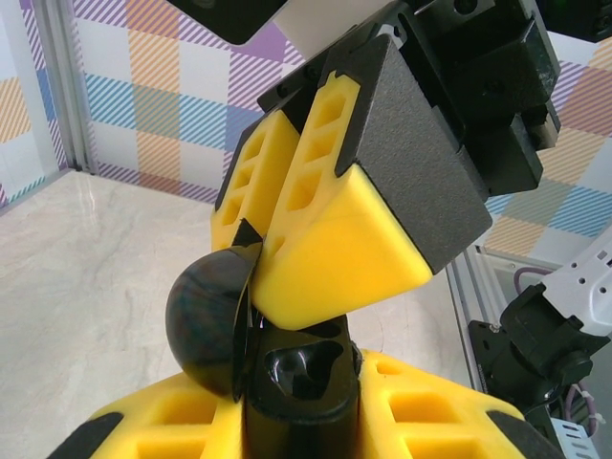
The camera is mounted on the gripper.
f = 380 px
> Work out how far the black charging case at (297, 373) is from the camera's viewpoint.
roughly 73 mm
